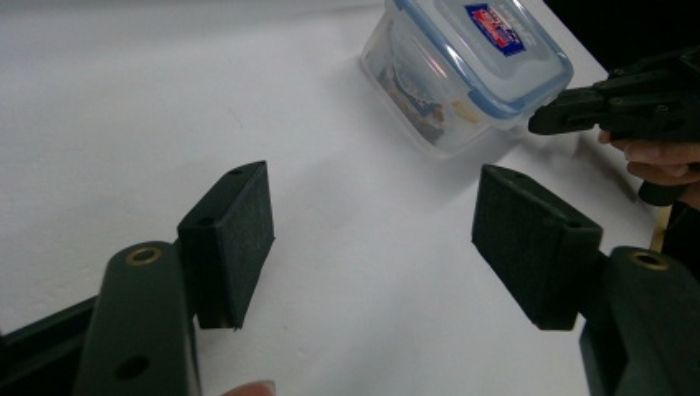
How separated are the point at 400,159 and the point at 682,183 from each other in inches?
8.90

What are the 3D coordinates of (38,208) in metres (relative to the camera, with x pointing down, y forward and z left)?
(0.003, 0.106, 0.093)

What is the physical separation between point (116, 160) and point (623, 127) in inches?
10.90

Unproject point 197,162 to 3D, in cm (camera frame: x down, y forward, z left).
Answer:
(-1.4, 13.7, 5.8)

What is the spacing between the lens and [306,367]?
120 mm

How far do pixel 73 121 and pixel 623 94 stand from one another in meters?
0.302

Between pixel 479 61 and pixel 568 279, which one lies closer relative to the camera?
pixel 568 279

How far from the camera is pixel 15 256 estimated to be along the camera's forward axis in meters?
0.099

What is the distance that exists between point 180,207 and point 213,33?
9.4 cm

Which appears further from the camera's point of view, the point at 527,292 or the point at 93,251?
the point at 93,251

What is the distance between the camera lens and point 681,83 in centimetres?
22.8

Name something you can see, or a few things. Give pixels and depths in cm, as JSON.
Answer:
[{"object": "blue-rimmed lid", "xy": [471, 75], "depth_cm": 16.3}]

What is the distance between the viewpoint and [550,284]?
0.079m

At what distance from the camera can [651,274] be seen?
6.5cm

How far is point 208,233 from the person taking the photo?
7.3 cm

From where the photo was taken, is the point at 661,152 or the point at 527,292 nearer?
the point at 527,292

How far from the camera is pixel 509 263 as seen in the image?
0.305ft

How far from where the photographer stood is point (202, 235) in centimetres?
7.3
